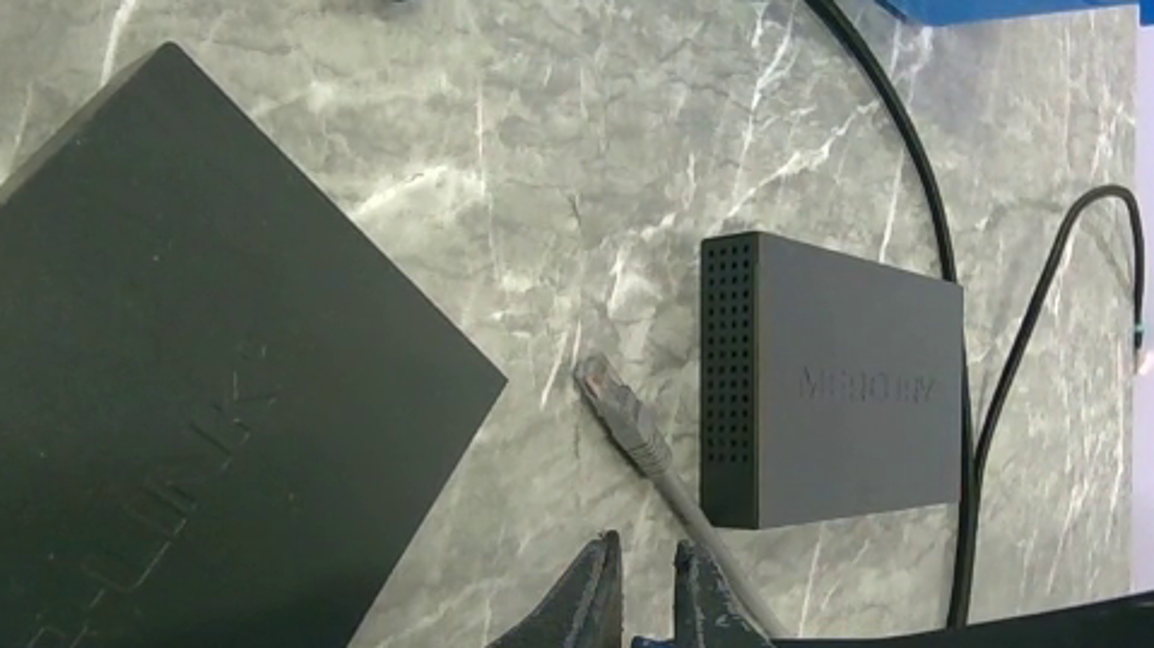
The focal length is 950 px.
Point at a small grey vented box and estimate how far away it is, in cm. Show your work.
Pixel: (829, 352)
Edge pixels: (832, 254), (832, 516)
Apparent size = 516 - 254 = 262 px
True size ~ 9.6 cm
Depth = focal length * true size / apparent size = 950 * 9.6 / 262 = 34.8 cm
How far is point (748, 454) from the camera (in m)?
0.32
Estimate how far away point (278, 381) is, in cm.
18.8
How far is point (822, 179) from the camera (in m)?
0.39
